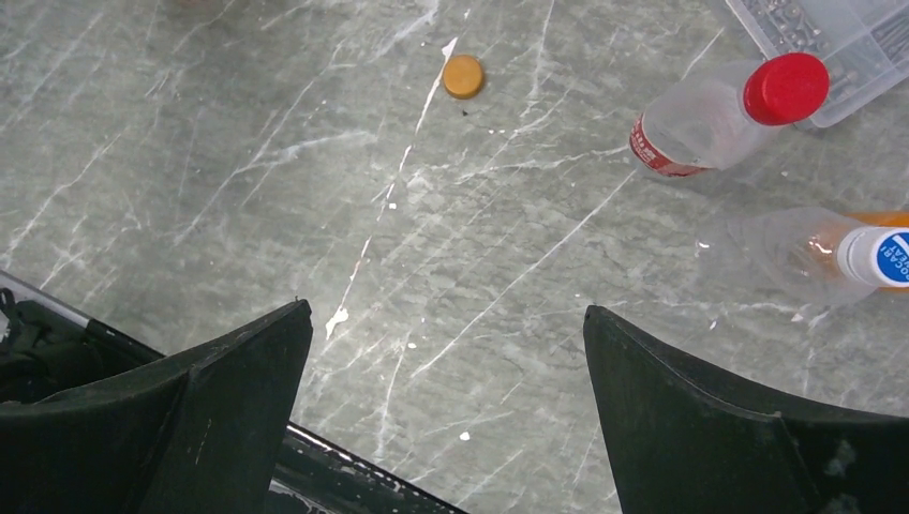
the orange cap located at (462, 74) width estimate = 0.039 m
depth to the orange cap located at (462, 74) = 0.444 m
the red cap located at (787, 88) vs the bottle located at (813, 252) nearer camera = The red cap
